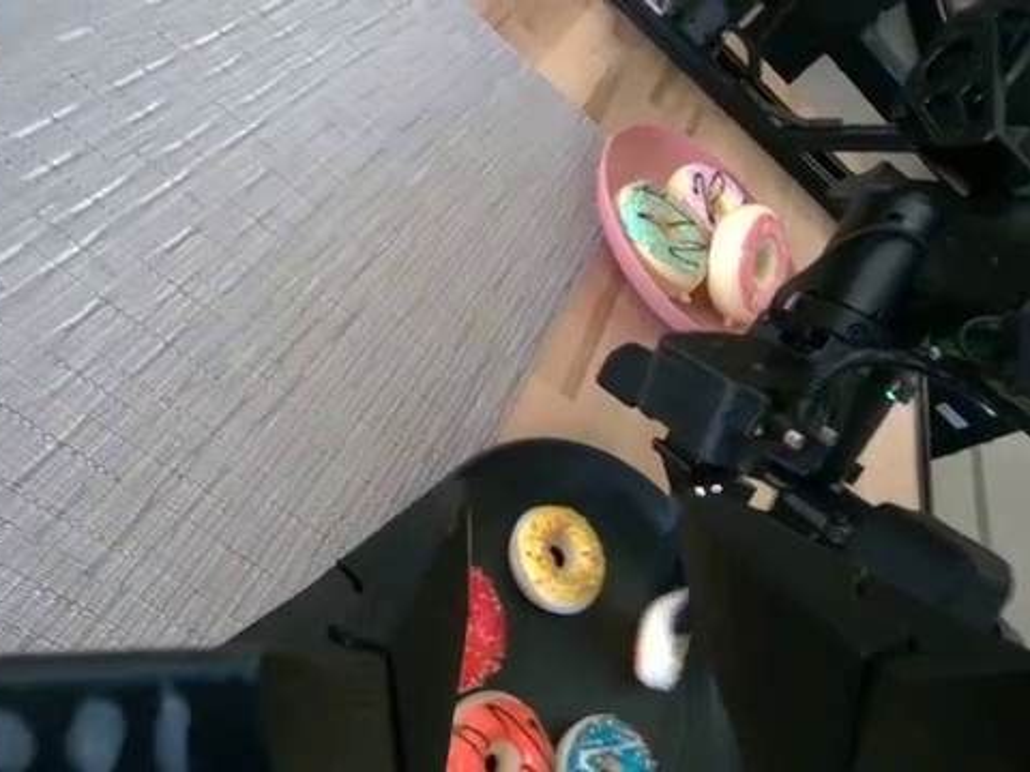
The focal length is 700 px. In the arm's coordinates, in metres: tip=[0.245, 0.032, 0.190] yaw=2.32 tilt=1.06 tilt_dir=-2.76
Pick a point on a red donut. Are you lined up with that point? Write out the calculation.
Red donut: at (513, 736)
Going straight down, the gripper lands at: (242, 719)
Offset right in the picture ≈ 0.106 m
Offset up in the picture ≈ 0.000 m
Picture right, in the arm's axes = (cos(yaw), sin(yaw)) = (cos(2.32), sin(2.32)) = (-0.681, 0.732)
Picture up, in the arm's axes = (-sin(yaw), cos(yaw)) = (-0.732, -0.681)
Move = offset right × picture right + offset up × picture up = 0.106 × (-0.681, 0.732) + 0.000 × (-0.732, -0.681) = (-0.072, 0.078) m
Target = tip + move = (0.245, 0.032) + (-0.072, 0.078) = (0.173, 0.110) m
Length of the move = √((-0.072)² + 0.078²) = 0.106 m
Lined up (within 0.02 m)? 0.106 ≥ 0.02, so no
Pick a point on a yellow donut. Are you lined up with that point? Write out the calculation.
Yellow donut: at (556, 560)
Going straight down, the gripper lands at: (242, 719)
Offset right in the picture ≈ 0.132 m
Offset up in the picture ≈ 0.083 m
Picture right, in the arm's axes = (cos(yaw), sin(yaw)) = (cos(2.32), sin(2.32)) = (-0.681, 0.732)
Picture up, in the arm's axes = (-sin(yaw), cos(yaw)) = (-0.732, -0.681)
Move = offset right × picture right + offset up × picture up = 0.132 × (-0.681, 0.732) + 0.083 × (-0.732, -0.681) = (-0.151, 0.040) m
Target = tip + move = (0.245, 0.032) + (-0.151, 0.040) = (0.094, 0.072) m
Length of the move = √((-0.151)² + 0.040²) = 0.156 m
Lined up (within 0.02 m)? 0.156 ≥ 0.02, so no
